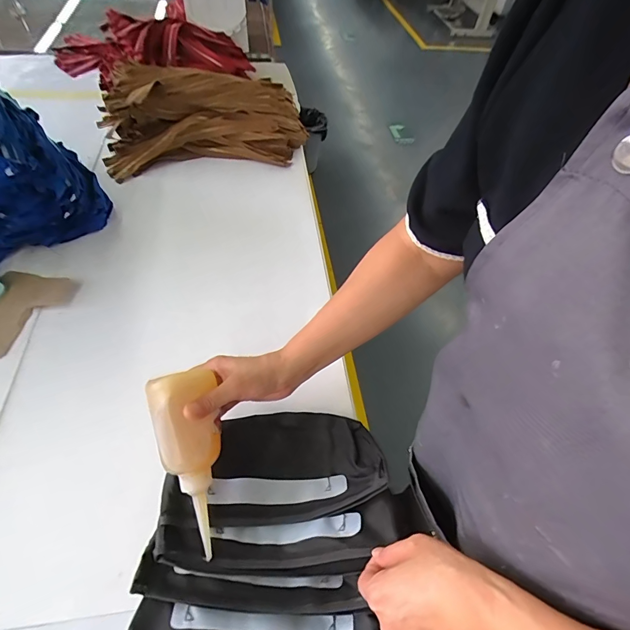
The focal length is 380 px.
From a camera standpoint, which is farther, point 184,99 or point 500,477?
point 184,99

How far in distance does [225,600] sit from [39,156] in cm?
63.4

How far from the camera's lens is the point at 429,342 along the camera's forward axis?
3.307 feet

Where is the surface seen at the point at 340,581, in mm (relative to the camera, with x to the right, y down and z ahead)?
(24, 256, 359)

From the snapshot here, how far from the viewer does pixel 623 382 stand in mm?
149

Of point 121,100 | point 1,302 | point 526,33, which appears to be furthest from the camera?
point 121,100

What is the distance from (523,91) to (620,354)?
14.8 centimetres

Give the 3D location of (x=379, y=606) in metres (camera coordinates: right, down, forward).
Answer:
(0.048, 0.215, 0.277)

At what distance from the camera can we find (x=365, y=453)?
428mm

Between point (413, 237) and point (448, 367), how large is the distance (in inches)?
5.98

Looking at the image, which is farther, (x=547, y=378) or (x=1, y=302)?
(x=1, y=302)

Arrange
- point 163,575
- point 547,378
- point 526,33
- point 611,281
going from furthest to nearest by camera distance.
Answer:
point 163,575 > point 526,33 > point 547,378 > point 611,281

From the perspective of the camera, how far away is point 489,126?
0.22 metres

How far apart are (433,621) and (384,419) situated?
0.73 m

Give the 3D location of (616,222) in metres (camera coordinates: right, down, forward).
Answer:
(0.127, -0.039, 0.158)

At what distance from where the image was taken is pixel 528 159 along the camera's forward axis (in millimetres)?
202

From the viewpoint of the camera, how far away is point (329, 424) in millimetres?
470

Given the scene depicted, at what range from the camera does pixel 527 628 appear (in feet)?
0.74

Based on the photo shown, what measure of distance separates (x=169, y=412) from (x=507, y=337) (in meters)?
0.30

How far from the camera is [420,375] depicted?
1.00 metres

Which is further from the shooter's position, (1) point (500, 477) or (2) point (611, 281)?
(1) point (500, 477)

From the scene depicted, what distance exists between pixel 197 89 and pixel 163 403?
765 mm

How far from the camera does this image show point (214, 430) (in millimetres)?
376
